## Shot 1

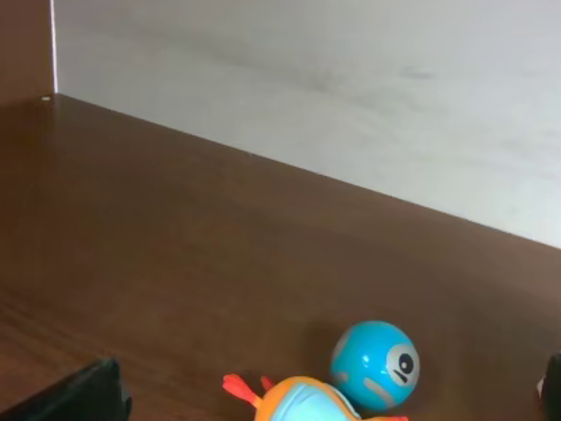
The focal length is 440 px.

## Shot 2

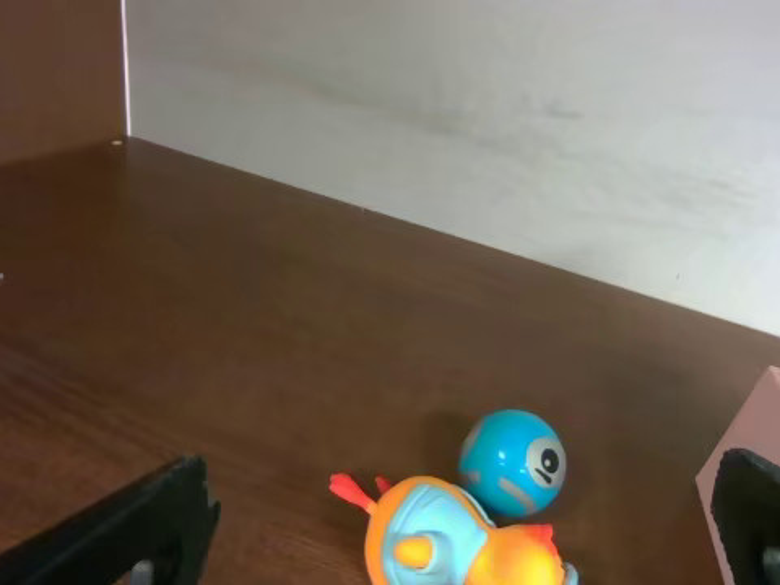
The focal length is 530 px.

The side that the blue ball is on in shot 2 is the right.
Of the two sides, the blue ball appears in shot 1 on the right.
